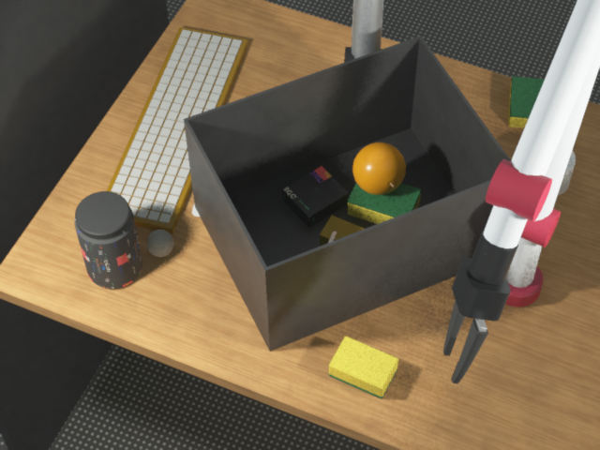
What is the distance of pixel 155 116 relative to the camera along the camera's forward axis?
6.989 ft

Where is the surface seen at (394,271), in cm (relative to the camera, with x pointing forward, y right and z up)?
(185.3, 14.0, -6.9)

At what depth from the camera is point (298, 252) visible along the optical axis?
197.6cm

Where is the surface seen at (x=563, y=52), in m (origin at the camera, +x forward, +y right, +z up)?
(1.485, 0.315, 0.205)

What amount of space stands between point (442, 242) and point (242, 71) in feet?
1.842

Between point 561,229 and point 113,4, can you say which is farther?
point 113,4

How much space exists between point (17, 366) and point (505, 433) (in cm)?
101.5

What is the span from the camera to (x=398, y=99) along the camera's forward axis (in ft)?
6.714

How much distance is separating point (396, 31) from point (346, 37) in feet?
3.752

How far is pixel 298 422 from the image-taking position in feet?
8.823

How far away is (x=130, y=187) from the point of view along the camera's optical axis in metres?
2.038

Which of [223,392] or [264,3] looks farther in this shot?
[223,392]

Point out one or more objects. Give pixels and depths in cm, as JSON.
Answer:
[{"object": "ball", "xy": [159, 243], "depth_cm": 194.6}]

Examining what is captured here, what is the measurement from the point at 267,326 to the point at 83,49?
676mm

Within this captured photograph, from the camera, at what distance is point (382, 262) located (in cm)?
181.8

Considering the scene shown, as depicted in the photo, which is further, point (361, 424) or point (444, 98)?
point (444, 98)

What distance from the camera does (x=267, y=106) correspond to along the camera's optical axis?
6.270 ft

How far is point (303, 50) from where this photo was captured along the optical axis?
7.339 feet
